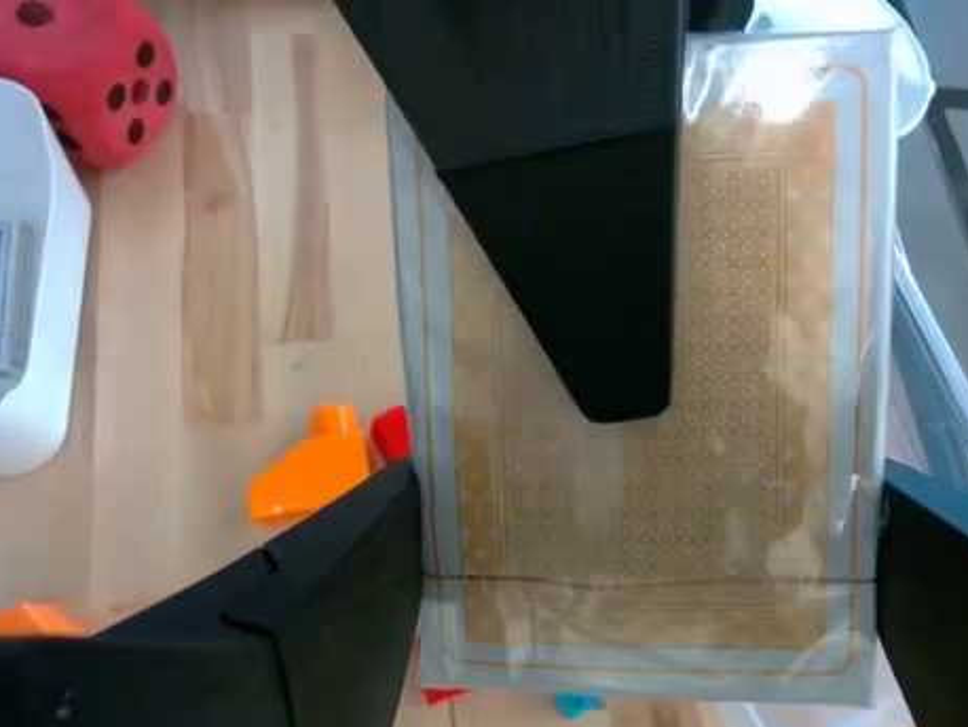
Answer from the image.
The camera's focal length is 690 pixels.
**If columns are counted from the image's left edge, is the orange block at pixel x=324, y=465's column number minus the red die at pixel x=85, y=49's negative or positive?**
positive

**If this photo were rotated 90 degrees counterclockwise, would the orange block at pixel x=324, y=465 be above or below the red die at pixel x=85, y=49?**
above

